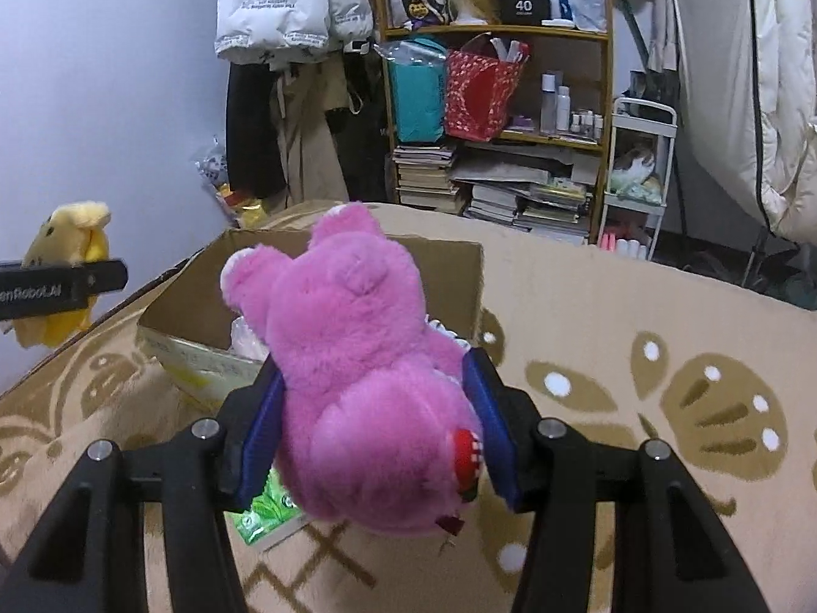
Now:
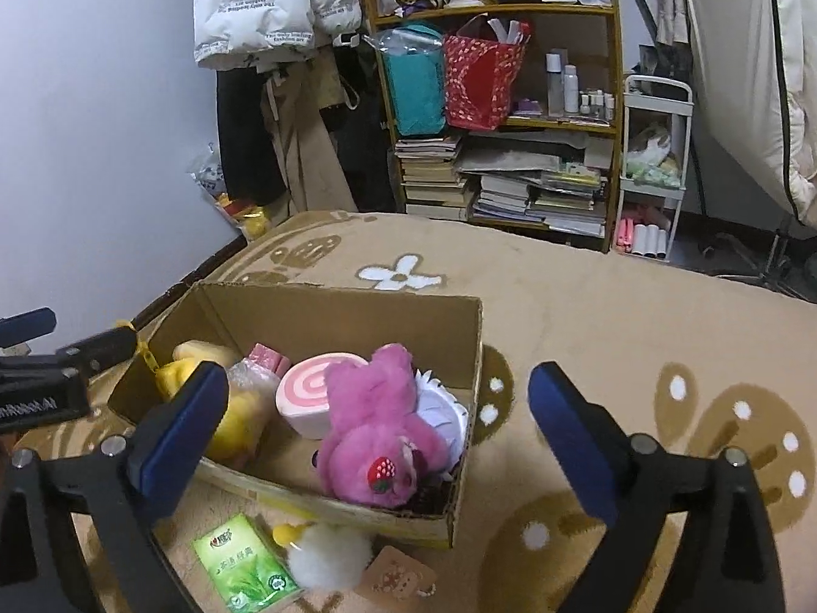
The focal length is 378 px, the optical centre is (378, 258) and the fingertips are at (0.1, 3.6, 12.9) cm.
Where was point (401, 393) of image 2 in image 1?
[409, 294]
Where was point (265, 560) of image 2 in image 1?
[278, 482]
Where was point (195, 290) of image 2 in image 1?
[223, 239]
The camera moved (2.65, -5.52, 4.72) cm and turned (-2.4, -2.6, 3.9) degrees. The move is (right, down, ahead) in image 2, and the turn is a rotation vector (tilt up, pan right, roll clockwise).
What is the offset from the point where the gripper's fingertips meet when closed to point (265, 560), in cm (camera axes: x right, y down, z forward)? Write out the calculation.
Same point in image 1: (278, 482)
Lens distortion: too large to triangulate
Depth by eye ≈ 18.3 cm
Right of the camera ≈ -7.6 cm
Down from the camera ≈ 20.2 cm
Offset = (right, down, depth) - fingertips = (-7.6, 20.2, 18.3) - (0.1, 3.6, 12.9) = (-7.7, 16.6, 5.4) cm
Would closing now pinch that exact spot? no
